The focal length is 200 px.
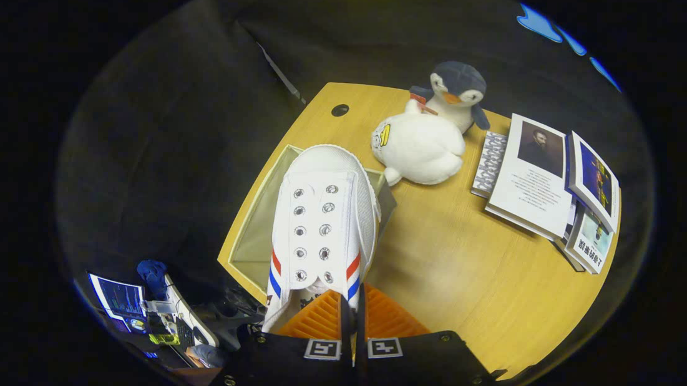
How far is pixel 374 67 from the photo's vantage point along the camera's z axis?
550 mm

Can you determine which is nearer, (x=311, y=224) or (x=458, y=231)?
(x=311, y=224)

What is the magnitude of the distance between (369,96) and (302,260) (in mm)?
634

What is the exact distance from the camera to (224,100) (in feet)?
2.252

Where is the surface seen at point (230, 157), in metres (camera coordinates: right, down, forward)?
(-0.535, -0.200, 0.855)

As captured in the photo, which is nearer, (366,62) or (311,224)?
(311,224)

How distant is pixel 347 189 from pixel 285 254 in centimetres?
6.7

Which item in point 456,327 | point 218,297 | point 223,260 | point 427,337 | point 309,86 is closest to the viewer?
point 427,337

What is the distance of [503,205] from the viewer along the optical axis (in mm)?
264

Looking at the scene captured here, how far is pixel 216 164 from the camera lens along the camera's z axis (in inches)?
31.97

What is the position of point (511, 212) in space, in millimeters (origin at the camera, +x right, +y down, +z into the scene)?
(277, 33, 254)

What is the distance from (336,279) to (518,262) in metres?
0.407

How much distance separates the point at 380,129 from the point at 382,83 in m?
0.346

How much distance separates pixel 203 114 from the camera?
2.123ft

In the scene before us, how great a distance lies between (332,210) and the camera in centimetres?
13.5

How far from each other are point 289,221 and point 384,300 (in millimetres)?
87

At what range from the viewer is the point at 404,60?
46.4cm

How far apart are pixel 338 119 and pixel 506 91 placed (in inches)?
19.98

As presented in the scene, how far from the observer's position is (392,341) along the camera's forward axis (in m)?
0.059

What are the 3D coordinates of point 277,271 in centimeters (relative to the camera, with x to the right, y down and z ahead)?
(-4.6, 6.1, 12.7)

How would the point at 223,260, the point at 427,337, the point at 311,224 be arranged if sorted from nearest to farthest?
the point at 427,337
the point at 311,224
the point at 223,260

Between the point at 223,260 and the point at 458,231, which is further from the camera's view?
the point at 223,260

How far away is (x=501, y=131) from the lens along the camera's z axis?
39.4 centimetres
